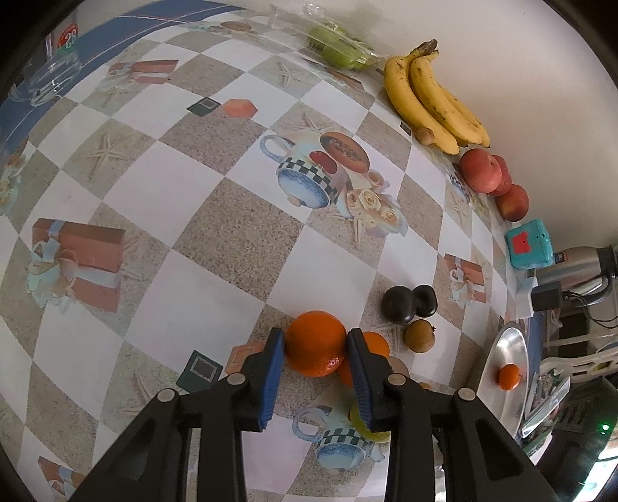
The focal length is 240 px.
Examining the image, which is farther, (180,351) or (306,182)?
(306,182)

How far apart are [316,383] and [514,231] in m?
0.443

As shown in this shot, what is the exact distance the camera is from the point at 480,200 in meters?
0.312

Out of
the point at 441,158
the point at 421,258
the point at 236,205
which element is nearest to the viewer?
the point at 236,205

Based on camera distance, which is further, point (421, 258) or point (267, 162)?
point (421, 258)

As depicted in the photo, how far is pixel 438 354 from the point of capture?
0.193 meters

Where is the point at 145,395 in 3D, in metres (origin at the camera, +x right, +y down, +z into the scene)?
(-0.095, 0.070, 0.096)

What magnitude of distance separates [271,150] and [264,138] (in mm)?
13

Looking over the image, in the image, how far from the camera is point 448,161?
0.946ft

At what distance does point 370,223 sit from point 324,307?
81mm

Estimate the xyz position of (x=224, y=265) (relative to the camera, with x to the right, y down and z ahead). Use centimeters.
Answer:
(-5.3, -0.4, 13.4)

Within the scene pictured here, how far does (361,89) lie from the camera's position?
24.5 centimetres

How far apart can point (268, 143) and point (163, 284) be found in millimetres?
129

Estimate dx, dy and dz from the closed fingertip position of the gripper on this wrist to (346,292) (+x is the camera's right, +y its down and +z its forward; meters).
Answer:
(0.024, -0.020, 0.035)

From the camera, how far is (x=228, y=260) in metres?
0.136

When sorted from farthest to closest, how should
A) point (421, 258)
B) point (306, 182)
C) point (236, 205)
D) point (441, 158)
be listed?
1. point (441, 158)
2. point (421, 258)
3. point (306, 182)
4. point (236, 205)

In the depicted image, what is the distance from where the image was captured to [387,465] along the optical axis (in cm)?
14.6

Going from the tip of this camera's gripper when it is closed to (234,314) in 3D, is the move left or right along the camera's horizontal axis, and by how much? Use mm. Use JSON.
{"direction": "left", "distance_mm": 45}

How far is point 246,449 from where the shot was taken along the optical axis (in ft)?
0.366

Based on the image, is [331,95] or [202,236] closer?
[202,236]

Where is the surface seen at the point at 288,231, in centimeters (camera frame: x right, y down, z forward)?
(-1.6, -2.7, 15.7)

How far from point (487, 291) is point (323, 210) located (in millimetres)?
252

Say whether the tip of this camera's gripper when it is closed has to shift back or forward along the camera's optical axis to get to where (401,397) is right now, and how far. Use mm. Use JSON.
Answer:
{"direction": "back", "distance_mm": 65}

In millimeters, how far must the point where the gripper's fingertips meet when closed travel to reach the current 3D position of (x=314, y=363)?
19

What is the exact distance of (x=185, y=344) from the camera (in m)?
0.115

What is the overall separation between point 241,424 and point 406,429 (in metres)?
0.052

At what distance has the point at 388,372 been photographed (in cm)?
8.2
